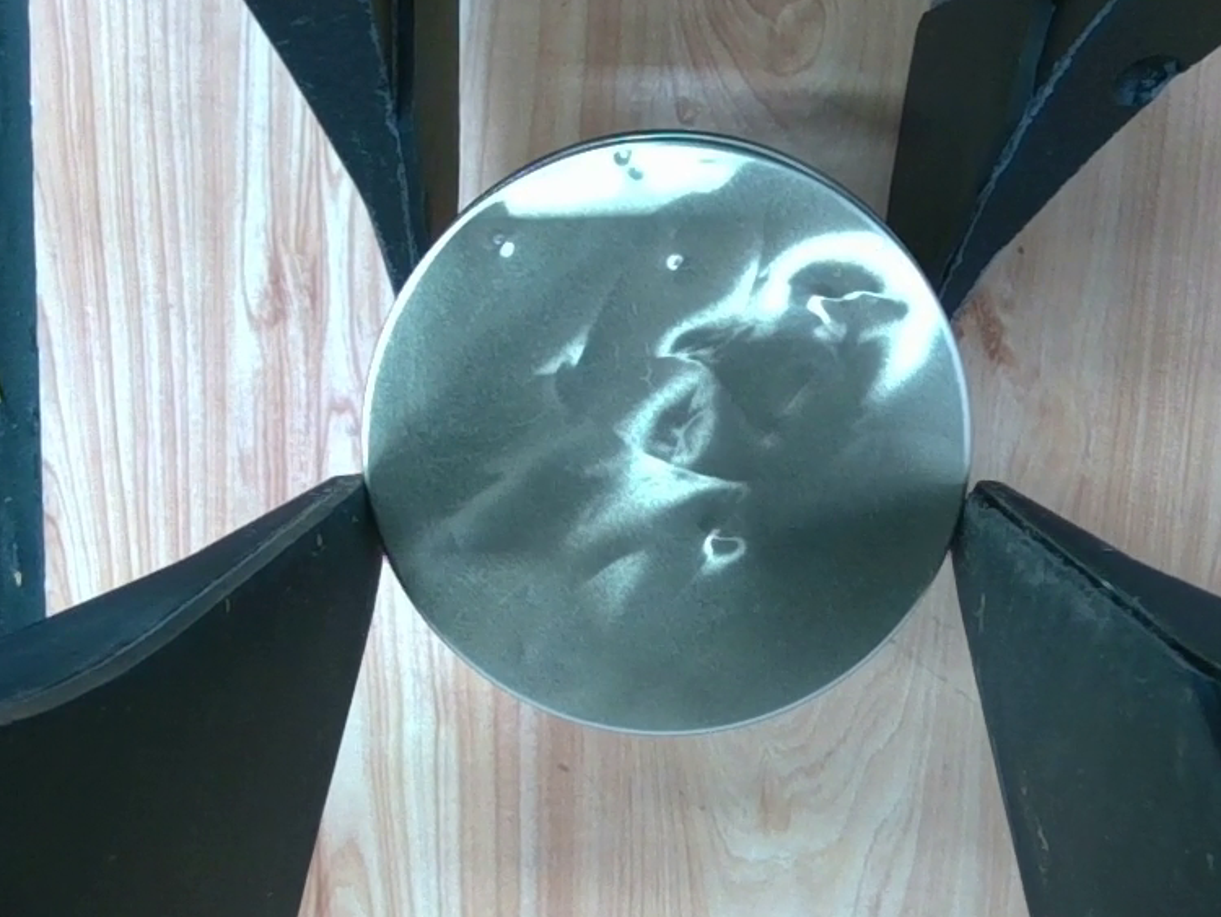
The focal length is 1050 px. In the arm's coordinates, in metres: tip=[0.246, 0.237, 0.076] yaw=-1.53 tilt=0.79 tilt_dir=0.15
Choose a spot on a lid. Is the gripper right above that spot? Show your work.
Lid: at (668, 430)
Going straight down, the gripper lands at: (659, 510)
Offset right in the image: about 0.003 m
Offset up in the image: about 0.013 m
Image right, in the arm's axes = (cos(yaw), sin(yaw)) = (cos(-1.53), sin(-1.53)) = (0.041, -0.999)
Image up, in the arm's axes = (-sin(yaw), cos(yaw)) = (0.999, 0.041)
Move = offset right * image right + offset up * image up = 0.003 * (0.041, -0.999) + 0.013 * (0.999, 0.041) = (0.013, -0.002) m
Goal = tip + move = (0.246, 0.237) + (0.013, -0.002) = (0.259, 0.235) m
Distance to move = sqrt(0.013^2 + (-0.002)^2) = 0.013 m
Lined up (within 0.02 m)? 0.013 < 0.02, so yes
